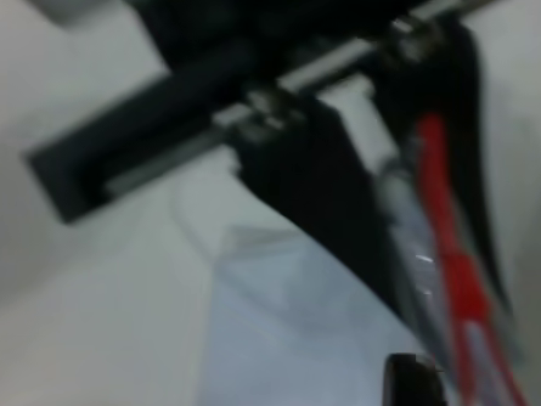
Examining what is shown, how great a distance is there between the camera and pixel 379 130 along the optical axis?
322 mm

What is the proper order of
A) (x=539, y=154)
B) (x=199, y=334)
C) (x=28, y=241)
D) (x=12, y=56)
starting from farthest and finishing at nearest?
(x=12, y=56)
(x=28, y=241)
(x=199, y=334)
(x=539, y=154)

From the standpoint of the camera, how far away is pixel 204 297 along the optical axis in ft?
1.093

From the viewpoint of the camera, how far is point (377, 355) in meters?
0.286

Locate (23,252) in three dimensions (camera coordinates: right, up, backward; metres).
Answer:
(-0.132, -0.026, -0.397)

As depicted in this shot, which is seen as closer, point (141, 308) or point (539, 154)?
point (539, 154)

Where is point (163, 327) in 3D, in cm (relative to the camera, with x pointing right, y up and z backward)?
(-4.9, -5.7, -33.8)

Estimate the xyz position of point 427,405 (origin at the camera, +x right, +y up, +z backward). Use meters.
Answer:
(0.022, -0.029, -0.104)

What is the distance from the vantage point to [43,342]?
0.367m

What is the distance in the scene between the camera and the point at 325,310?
0.303m

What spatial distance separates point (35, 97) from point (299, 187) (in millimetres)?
306

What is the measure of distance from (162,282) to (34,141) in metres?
0.135

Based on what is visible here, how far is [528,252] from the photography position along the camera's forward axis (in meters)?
0.275

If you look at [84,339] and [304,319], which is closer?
[304,319]

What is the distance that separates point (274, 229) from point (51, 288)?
0.416ft

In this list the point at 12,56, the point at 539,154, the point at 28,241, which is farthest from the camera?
the point at 12,56

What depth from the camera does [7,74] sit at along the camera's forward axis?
0.460 m

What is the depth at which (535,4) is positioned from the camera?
31.2 cm

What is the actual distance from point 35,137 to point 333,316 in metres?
0.220

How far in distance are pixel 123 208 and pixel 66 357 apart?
0.078 metres

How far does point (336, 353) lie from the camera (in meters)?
0.294

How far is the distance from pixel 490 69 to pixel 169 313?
177 millimetres

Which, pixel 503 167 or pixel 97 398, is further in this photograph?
pixel 97 398
